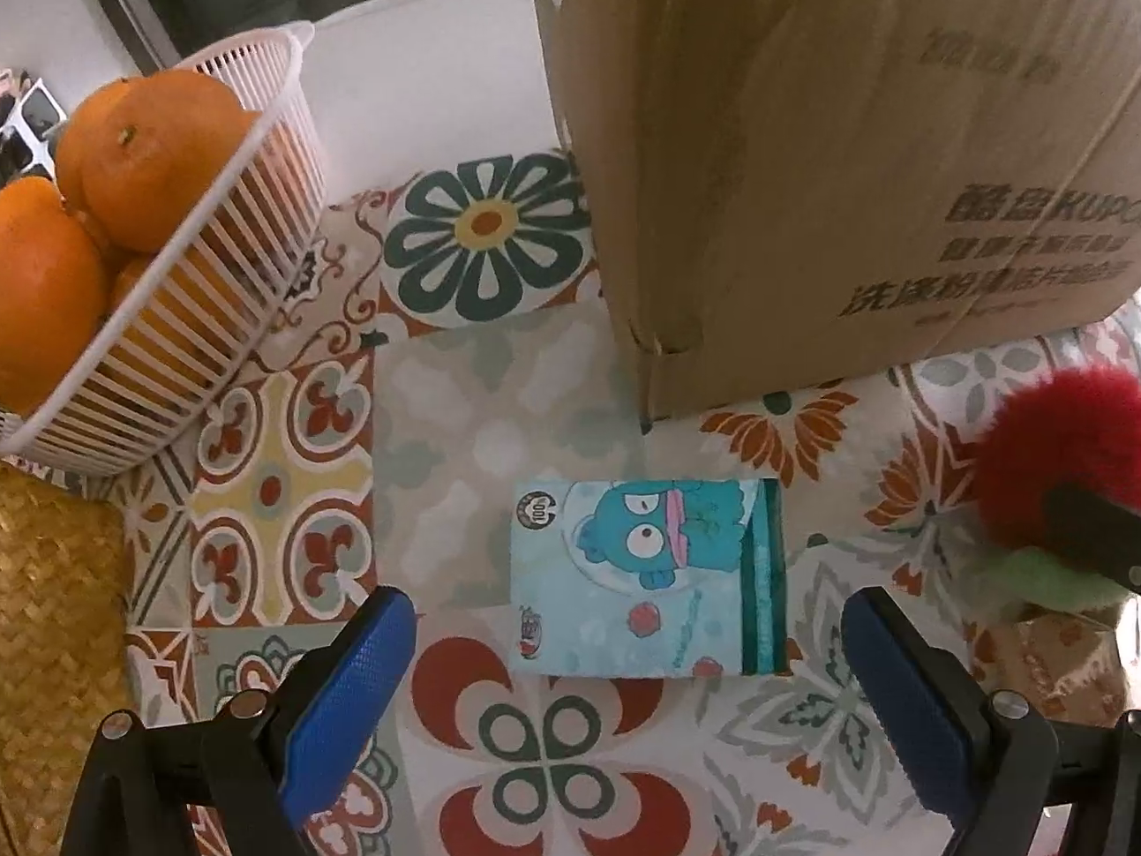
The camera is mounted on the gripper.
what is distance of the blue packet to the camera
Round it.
13 cm.
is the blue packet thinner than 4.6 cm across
No.
